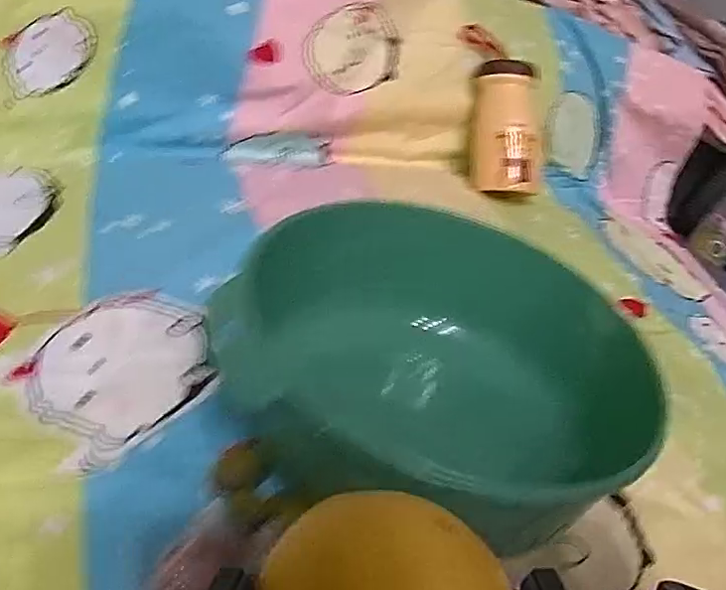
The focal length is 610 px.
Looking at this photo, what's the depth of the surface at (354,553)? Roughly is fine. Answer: Depth: 9 cm.
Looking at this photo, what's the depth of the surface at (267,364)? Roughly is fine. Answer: Depth: 21 cm.
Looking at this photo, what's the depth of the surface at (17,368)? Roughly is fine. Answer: Depth: 28 cm.
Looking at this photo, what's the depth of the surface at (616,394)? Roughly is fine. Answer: Depth: 29 cm.
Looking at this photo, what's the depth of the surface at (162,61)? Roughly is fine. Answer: Depth: 50 cm.
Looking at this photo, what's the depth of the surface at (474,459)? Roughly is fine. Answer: Depth: 31 cm.
